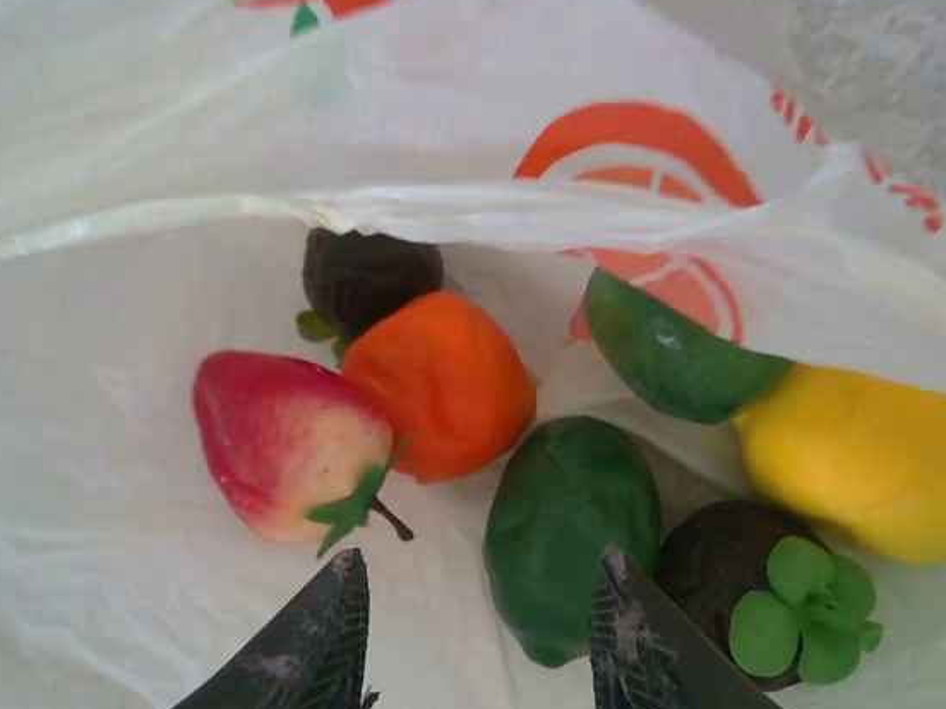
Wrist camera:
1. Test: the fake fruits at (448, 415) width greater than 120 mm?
no
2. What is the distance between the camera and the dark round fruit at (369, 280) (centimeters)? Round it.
28 cm
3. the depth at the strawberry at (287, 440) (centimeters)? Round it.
22 cm
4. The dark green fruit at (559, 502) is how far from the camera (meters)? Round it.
0.23 m
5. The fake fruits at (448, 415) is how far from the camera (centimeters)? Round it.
24 cm
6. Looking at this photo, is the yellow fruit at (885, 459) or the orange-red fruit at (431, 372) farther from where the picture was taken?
the orange-red fruit
